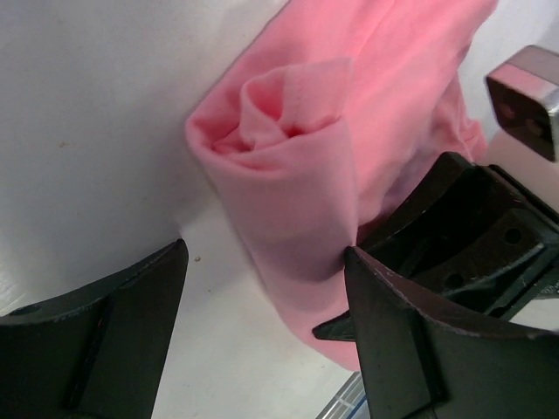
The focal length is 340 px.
how much do we shift the wrist sideways to center the fingers on the fabric near (333,115)
Report lengths in metres. Answer in JSON. Use signs: + is right.

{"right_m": 0.026}

What is the remaining forward travel for the fingers to reach the fabric near (333,115) (metres)? Answer in JSON.

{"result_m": 0.030}

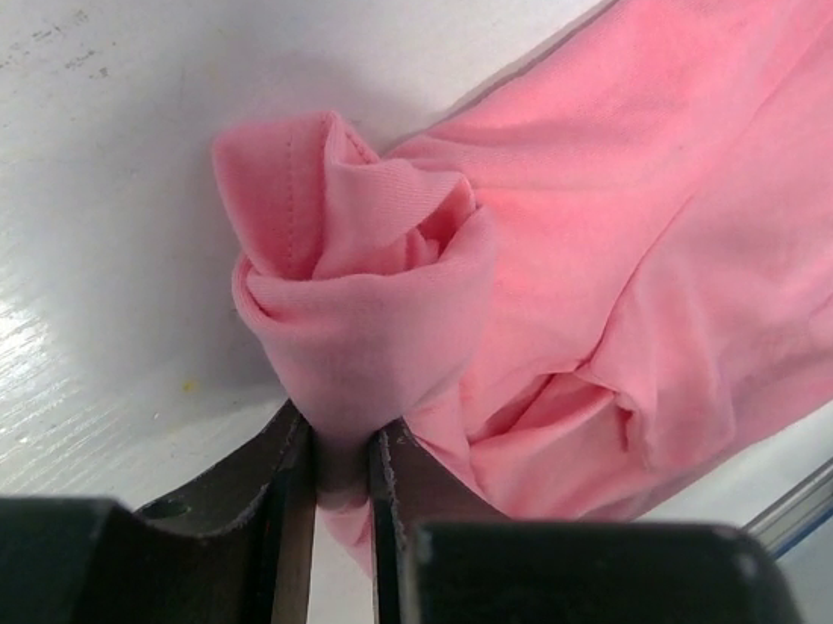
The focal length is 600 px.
how much do we shift the wrist sideways to center the fingers on the fabric near (592,282)
Report lengths in metres. Answer in JSON. Use signs: + is right.

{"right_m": 0.071}

What is the remaining forward travel for the fingers to reach the fabric near (592,282) (metres)? Answer in JSON.

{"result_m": 0.041}

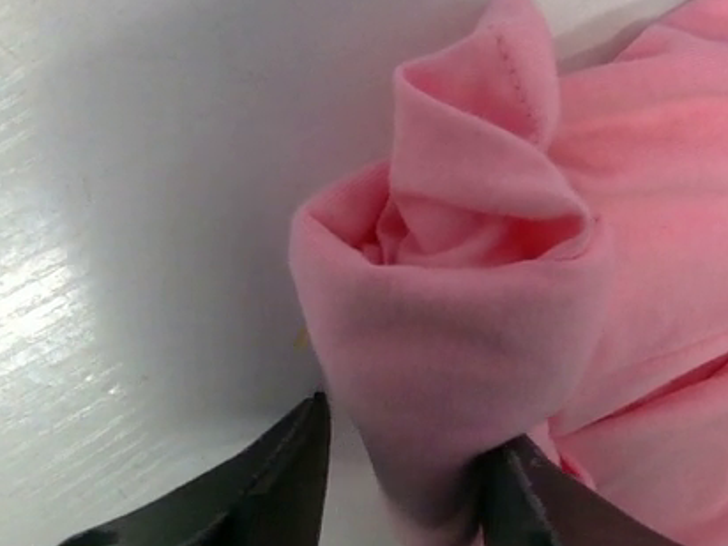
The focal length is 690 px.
how much do we shift the wrist sideways to center the fingers on the fabric near (700,262)
Report lengths in metres. Answer in JSON. Count right as positive.

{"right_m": 0.069}

What is the remaining forward travel for the fingers to reach the fabric near (700,262) (metres)? Answer in JSON.

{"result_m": 0.036}

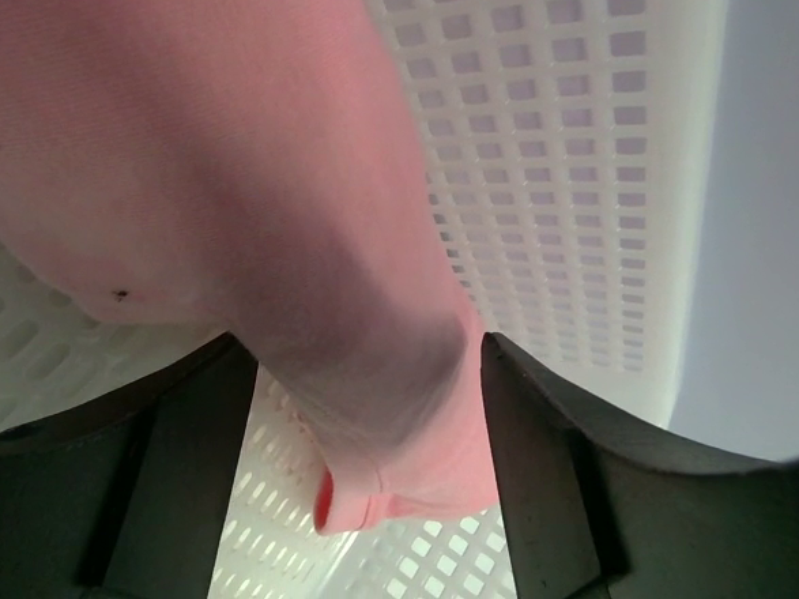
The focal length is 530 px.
how much do we shift the wrist sideways to center the fingers on the fabric near (191,140)
Report lengths in metres. Answer in JSON. Use signs: + is right.

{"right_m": -0.029}

